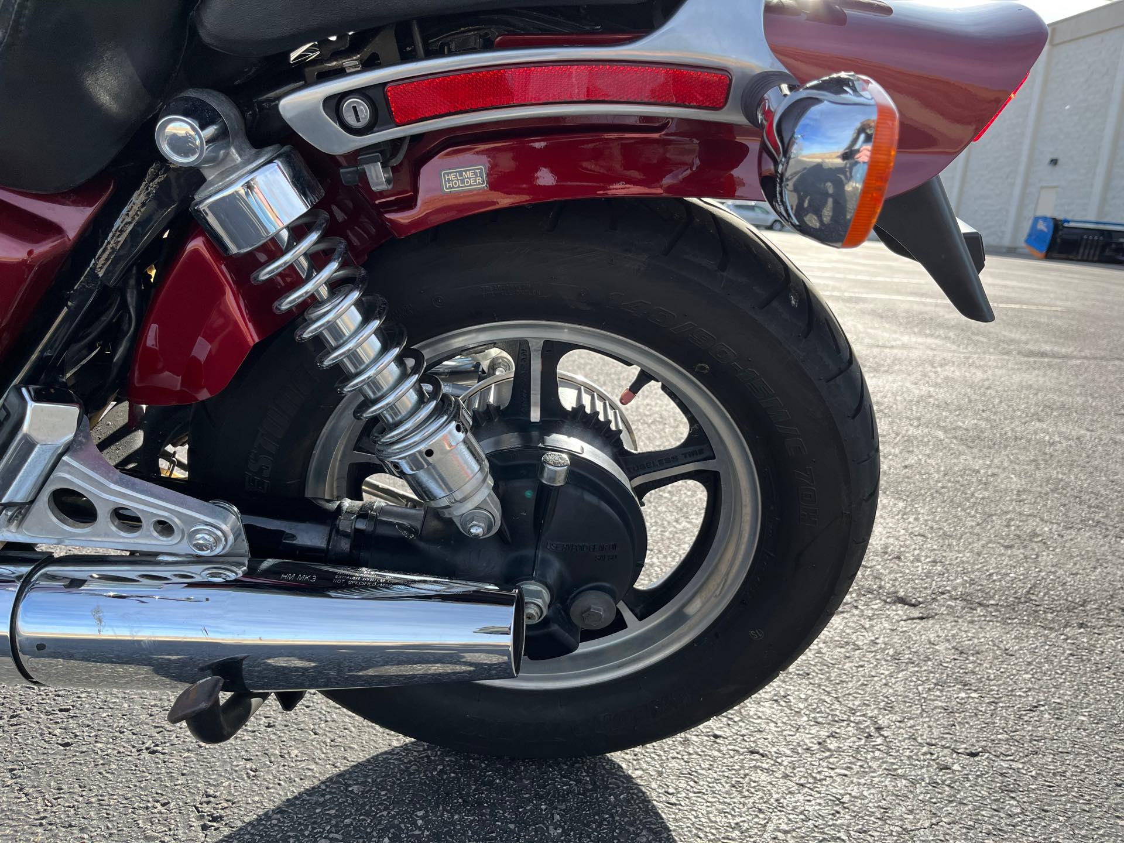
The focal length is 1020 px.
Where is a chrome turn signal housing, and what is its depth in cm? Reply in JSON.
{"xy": [829, 156], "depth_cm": 69.5}
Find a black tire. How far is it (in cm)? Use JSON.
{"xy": [646, 307], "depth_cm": 92.3}
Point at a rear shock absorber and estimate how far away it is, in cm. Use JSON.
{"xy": [335, 308], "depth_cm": 84.9}
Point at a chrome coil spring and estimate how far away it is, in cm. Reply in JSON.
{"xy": [359, 339], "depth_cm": 85.6}
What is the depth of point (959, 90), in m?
0.843
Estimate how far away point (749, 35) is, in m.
0.802
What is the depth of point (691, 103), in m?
0.812
